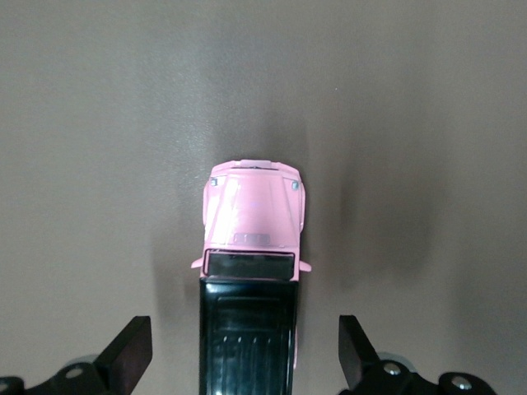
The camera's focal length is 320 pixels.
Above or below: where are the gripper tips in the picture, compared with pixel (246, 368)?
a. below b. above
b
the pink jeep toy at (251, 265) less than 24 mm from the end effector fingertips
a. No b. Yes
a
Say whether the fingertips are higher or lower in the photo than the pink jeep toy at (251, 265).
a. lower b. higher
a
